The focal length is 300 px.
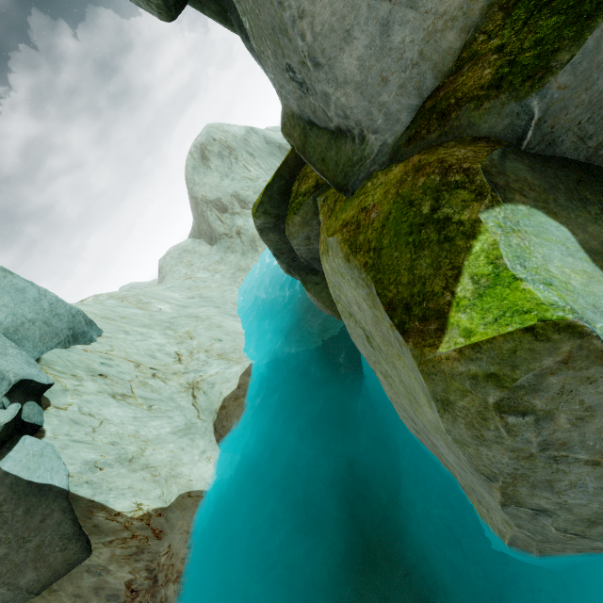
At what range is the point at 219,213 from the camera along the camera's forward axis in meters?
36.3

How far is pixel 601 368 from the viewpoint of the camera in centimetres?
238

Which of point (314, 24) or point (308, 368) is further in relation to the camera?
point (308, 368)

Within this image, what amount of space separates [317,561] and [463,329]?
12.8m

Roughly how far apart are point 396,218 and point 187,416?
53.4ft

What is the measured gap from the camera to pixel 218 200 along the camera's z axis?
3669cm

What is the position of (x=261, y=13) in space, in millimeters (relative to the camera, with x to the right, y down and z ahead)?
(-518, -3720, 3896)

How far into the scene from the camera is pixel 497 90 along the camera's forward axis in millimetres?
3145

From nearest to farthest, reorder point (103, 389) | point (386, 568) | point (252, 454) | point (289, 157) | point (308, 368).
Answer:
point (289, 157), point (386, 568), point (252, 454), point (103, 389), point (308, 368)

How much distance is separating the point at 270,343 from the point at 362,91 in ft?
60.7

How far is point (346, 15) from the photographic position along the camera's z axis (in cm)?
349

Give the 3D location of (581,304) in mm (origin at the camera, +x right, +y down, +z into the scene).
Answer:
(2266, 27, 2438)

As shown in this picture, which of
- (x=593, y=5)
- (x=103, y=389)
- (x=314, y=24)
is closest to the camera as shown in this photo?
(x=593, y=5)

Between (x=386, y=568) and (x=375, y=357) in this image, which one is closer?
(x=375, y=357)

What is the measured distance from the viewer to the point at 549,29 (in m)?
2.86

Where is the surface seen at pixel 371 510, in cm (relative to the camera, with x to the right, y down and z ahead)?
(275, 819, 1183)

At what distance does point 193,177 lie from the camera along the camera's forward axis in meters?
38.5

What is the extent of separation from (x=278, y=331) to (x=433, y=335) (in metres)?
21.3

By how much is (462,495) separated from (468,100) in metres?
9.16

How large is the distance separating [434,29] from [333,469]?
14.1 meters

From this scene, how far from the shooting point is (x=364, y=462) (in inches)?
490

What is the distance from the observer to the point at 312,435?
14461mm

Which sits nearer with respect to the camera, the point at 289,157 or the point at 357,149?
the point at 357,149
